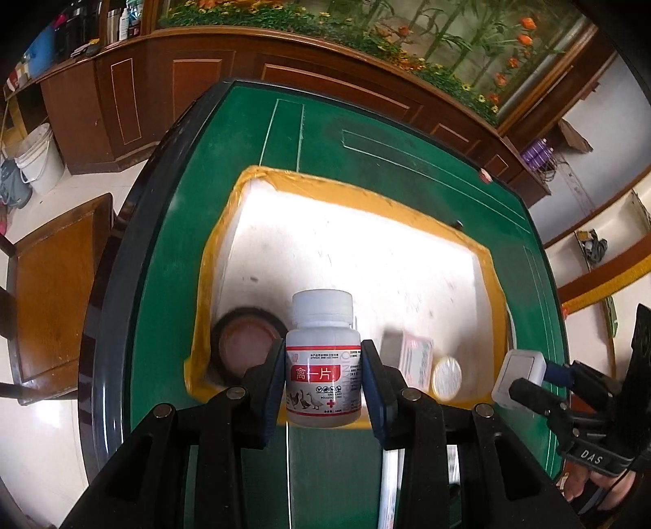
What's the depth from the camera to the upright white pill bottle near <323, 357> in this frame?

9.7 cm

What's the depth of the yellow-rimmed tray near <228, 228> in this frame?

18.9 cm

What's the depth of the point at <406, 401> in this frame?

7.3 cm

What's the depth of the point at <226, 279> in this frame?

19.4 cm

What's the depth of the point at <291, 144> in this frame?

29.0 cm

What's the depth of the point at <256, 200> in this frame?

21.8 cm

